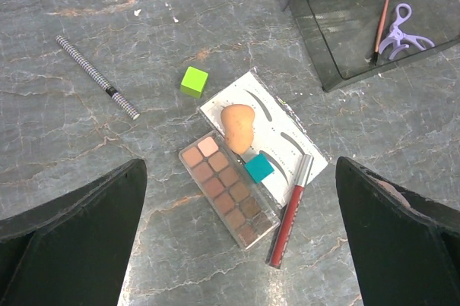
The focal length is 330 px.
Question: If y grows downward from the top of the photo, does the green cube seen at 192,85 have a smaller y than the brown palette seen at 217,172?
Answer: yes

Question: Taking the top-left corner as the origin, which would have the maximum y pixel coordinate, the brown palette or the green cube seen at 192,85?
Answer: the brown palette

